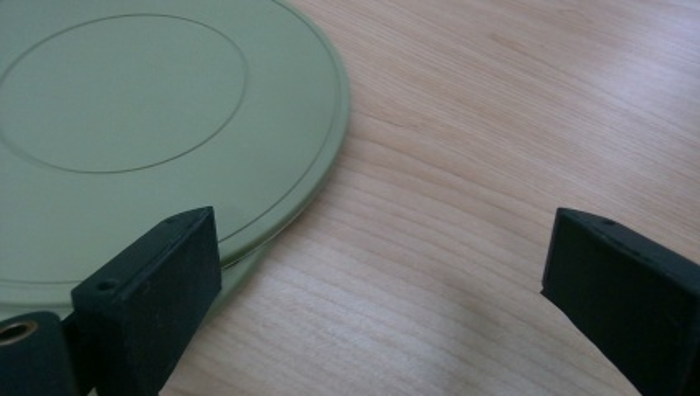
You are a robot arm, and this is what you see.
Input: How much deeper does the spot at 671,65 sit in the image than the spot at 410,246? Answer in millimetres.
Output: Depth difference is 76 mm.
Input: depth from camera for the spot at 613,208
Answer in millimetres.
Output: The spot at 613,208 sits about 145 mm away.
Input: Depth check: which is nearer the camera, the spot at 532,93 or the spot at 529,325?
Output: The spot at 529,325 is closer to the camera.
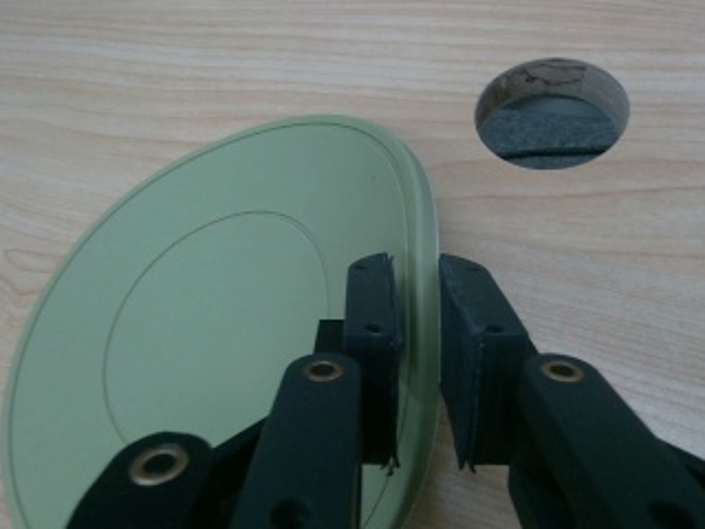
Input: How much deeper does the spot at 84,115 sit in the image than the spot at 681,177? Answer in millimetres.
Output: Depth difference is 95 mm.
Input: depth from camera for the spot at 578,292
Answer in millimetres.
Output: The spot at 578,292 sits about 132 mm away.
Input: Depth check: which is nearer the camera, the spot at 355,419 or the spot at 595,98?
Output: The spot at 355,419 is closer to the camera.
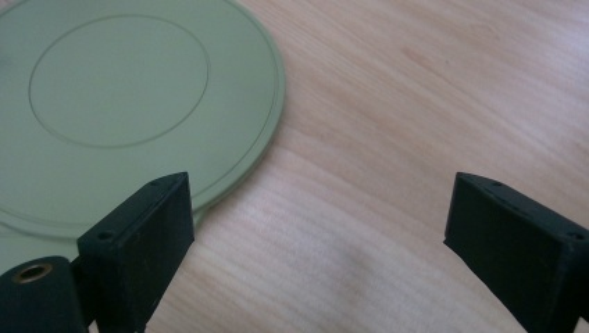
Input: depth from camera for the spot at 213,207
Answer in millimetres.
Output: The spot at 213,207 sits about 144 mm away.
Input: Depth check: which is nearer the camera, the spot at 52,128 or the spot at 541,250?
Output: The spot at 541,250 is closer to the camera.
